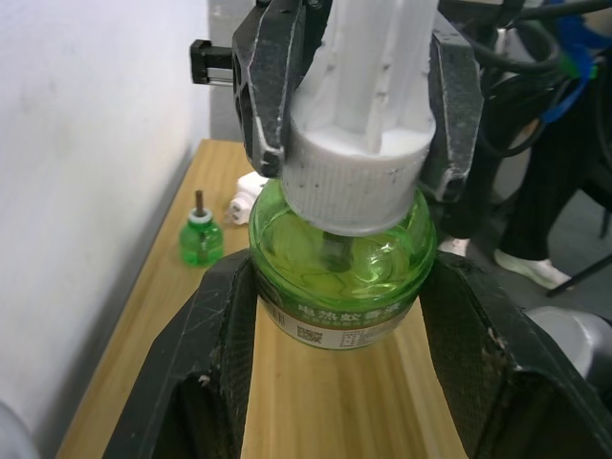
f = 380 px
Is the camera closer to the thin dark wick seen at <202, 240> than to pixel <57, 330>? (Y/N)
N
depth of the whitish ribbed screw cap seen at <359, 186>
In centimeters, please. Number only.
5.9
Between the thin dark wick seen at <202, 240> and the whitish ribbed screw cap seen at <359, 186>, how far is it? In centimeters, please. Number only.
30.7
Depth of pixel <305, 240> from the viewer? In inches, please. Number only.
2.9
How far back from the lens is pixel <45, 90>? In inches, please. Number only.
9.3
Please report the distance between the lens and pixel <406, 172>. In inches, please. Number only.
2.5
